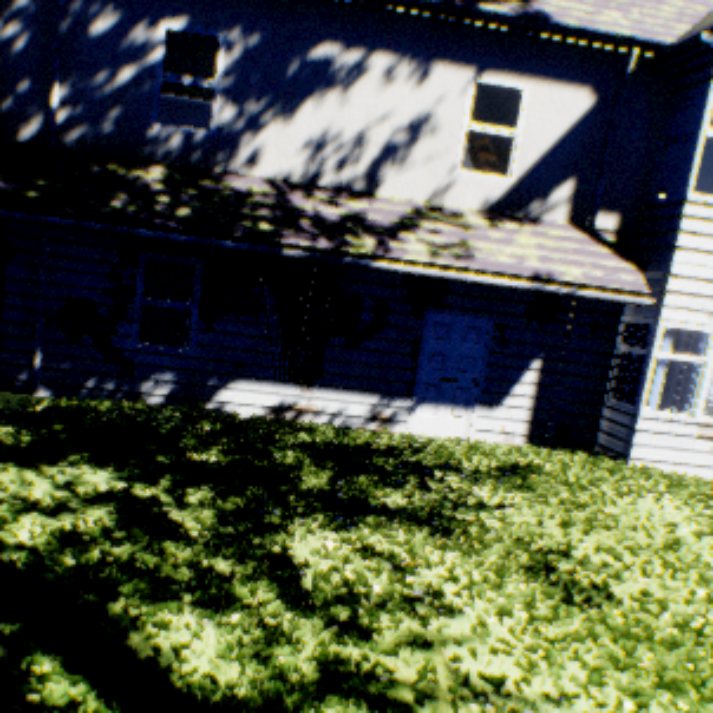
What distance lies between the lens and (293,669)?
5.72 meters

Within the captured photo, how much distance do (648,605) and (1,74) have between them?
11.6 meters

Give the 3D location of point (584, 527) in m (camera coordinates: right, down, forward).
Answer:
(2.99, 2.32, 10.15)

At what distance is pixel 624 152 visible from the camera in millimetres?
13646

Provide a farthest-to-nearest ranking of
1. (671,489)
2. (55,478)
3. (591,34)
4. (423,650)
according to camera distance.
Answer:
(591,34)
(671,489)
(55,478)
(423,650)

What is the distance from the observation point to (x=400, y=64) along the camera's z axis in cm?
1277

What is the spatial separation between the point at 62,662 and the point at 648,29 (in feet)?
43.4

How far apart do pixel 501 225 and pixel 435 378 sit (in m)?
2.79

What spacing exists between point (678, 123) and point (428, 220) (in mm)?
11944

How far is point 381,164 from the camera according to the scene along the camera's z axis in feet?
42.3

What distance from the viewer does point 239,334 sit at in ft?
41.8

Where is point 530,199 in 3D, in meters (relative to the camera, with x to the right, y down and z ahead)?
(2.89, -2.59, 13.43)

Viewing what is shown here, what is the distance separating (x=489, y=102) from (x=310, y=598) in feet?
80.4

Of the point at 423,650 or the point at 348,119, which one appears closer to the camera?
the point at 423,650

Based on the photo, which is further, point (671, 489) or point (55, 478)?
point (671, 489)

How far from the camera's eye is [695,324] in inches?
511

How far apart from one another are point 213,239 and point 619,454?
25.6 feet

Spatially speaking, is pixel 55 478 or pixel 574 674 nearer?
pixel 574 674

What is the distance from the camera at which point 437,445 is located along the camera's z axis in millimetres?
12528

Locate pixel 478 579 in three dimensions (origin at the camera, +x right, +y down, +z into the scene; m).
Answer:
(1.24, 2.34, 7.79)

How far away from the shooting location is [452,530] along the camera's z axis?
9.12 metres

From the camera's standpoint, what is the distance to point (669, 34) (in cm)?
1359

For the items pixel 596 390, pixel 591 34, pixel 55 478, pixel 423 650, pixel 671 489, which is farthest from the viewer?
pixel 596 390
